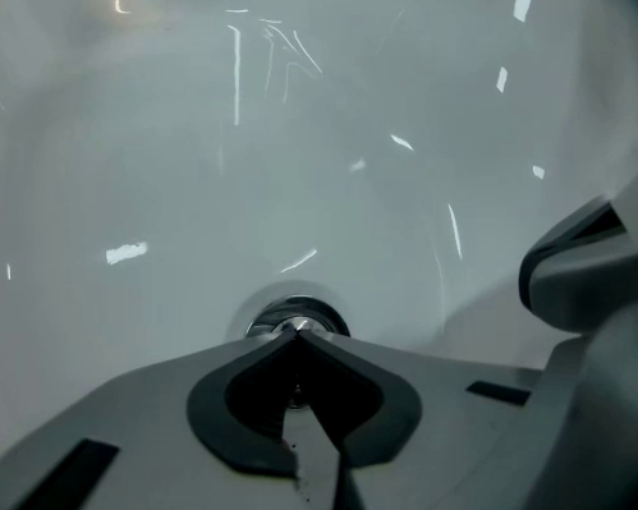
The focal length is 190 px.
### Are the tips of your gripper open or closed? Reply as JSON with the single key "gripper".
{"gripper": "closed"}

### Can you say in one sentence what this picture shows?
A grey gripper with dark, curved fingers is held over a glossy, pale basin with scattered light reflections and a round metal drain fitting.

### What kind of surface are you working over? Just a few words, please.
A shiny, pale basin

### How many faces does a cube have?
Six faces

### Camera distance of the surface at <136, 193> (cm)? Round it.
9 centimeters.

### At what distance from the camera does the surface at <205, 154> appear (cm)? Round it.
12 centimeters.

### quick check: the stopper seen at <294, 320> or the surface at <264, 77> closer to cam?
The stopper seen at <294, 320>.

